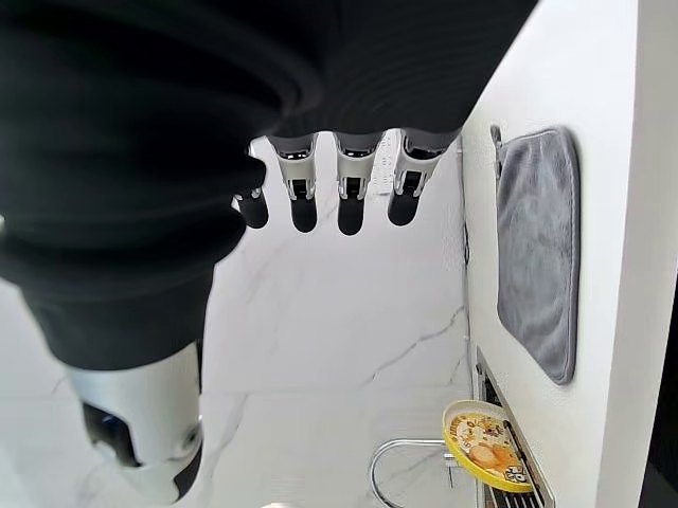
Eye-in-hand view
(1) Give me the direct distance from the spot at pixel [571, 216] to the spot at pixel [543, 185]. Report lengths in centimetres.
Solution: 7.2
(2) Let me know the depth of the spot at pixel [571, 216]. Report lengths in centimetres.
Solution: 28.7
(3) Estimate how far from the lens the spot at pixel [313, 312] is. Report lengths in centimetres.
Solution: 86.6
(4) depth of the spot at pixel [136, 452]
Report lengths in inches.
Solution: 3.0
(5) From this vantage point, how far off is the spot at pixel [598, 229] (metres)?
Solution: 0.252
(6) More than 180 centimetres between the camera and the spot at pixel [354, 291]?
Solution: nope
